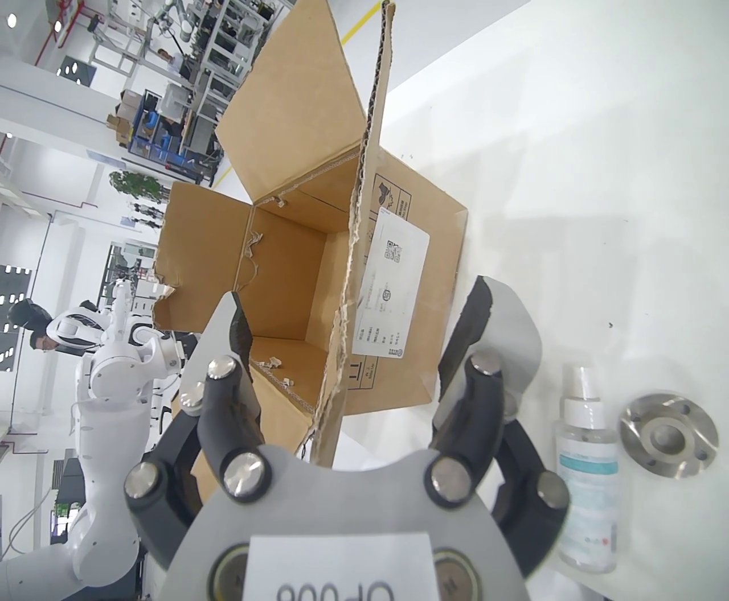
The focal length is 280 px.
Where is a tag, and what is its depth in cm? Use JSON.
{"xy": [393, 270], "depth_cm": 24.8}
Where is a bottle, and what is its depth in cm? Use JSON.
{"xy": [585, 445], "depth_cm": 17.7}
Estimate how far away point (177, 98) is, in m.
4.180
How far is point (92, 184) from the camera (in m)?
5.115
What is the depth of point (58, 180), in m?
4.849
